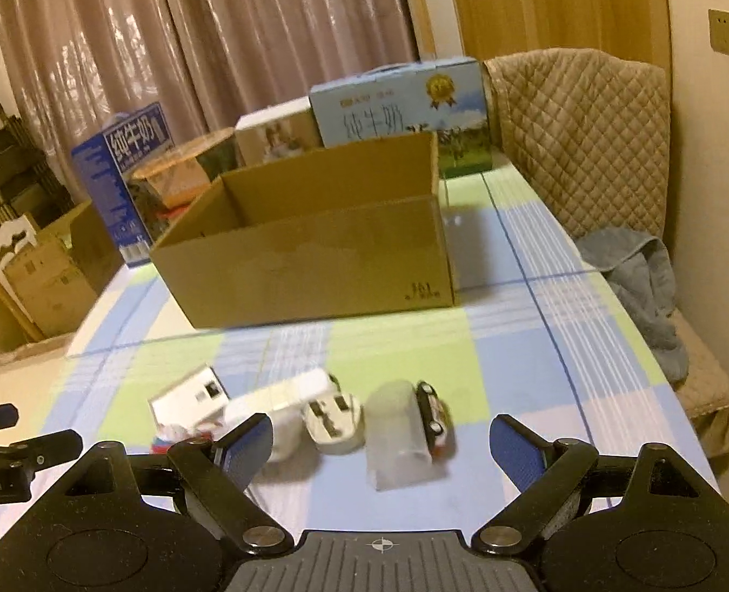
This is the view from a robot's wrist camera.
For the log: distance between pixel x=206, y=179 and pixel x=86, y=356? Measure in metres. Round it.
Roughly 0.35 metres
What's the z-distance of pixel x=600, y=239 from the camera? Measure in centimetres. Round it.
Roughly 76 centimetres
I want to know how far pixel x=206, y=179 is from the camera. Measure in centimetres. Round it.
Roughly 63 centimetres
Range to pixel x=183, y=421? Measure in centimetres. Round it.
Roughly 38 centimetres
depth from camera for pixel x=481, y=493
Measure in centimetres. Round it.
Roughly 26 centimetres
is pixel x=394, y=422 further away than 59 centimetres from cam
No
